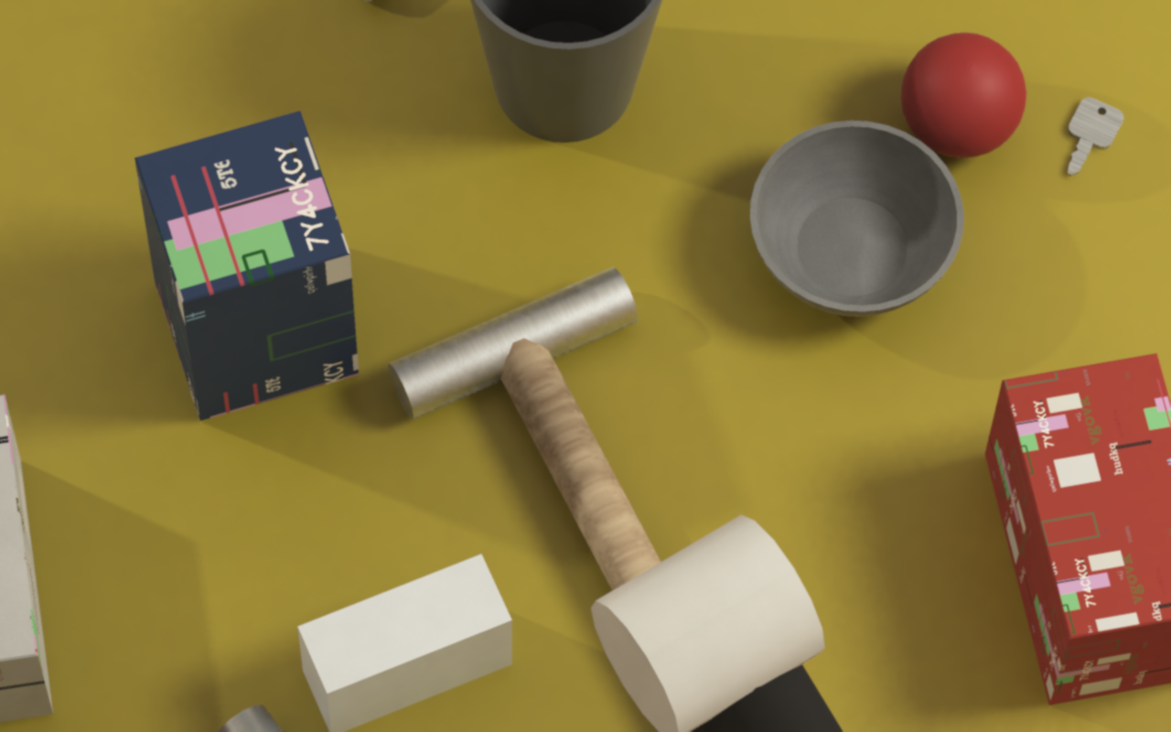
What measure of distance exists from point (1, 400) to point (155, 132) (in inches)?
7.43

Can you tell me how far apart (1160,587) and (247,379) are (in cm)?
40.7

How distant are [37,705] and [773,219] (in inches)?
15.55

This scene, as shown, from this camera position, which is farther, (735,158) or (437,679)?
(735,158)

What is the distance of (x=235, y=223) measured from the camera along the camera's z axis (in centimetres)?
190.4

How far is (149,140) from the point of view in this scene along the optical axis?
2.058m

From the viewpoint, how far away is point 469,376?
1.986 metres

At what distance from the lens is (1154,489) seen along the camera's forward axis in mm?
1905

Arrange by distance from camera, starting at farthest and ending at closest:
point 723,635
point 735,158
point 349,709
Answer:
point 735,158, point 349,709, point 723,635

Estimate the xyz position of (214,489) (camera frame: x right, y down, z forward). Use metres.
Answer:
(-0.163, 0.054, 1.985)

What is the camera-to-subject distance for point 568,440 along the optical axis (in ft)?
6.462

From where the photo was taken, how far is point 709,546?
1.524 meters

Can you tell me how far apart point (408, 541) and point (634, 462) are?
0.106 m

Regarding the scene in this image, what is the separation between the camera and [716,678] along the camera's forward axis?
1509 mm

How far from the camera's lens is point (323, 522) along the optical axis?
197.9 cm

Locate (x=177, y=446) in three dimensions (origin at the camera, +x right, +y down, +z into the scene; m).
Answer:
(-0.180, 0.036, 1.993)

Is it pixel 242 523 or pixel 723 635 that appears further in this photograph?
pixel 242 523
